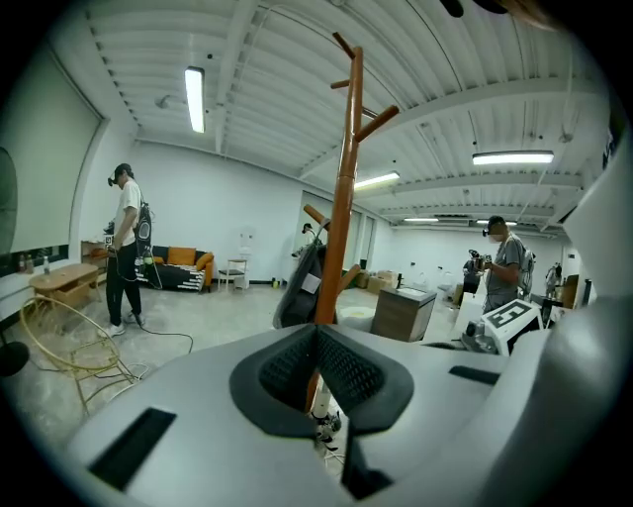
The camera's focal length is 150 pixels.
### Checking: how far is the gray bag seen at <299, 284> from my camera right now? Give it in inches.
11.5 inches

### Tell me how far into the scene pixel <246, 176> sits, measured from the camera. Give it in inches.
146.3 inches

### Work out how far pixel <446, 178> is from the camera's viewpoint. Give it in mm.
2969 millimeters

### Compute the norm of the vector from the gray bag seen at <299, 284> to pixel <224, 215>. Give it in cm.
419.6 centimeters

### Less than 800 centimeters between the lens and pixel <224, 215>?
yes

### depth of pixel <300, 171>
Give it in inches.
167.7 inches

